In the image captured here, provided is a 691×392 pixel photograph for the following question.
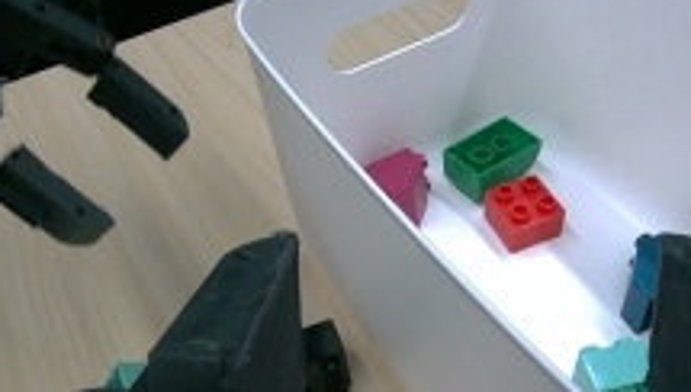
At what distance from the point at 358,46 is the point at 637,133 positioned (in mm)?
235

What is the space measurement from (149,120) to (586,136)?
235 mm

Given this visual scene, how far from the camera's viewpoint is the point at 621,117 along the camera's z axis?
0.358 metres

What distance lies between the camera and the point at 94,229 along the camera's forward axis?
0.252 meters

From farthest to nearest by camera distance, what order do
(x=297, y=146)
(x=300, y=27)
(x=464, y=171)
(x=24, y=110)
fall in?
(x=24, y=110), (x=464, y=171), (x=300, y=27), (x=297, y=146)

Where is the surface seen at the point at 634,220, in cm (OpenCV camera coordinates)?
(15.9, 1.3, 36.9)

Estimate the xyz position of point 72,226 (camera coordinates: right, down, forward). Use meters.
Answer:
(-0.092, 0.011, 0.246)

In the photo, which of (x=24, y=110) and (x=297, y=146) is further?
(x=24, y=110)

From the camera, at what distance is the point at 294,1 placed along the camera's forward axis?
0.313 meters

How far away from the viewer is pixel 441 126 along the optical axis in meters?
0.413

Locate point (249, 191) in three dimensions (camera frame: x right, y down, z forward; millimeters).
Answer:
(-57, -2, 430)

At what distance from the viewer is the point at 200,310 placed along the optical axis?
7.9 centimetres

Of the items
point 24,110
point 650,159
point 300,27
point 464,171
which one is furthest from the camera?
point 24,110

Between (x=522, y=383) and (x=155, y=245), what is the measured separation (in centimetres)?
27.5

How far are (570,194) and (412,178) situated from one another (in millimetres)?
95

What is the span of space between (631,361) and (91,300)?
0.275 m

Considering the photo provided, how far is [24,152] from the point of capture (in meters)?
0.242

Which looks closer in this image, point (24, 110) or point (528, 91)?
point (528, 91)

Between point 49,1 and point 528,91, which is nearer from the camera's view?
point 49,1

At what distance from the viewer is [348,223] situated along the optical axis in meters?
0.258

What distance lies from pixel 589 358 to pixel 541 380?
0.130 m

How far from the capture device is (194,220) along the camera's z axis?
417 mm

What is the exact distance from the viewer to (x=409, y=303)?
236mm
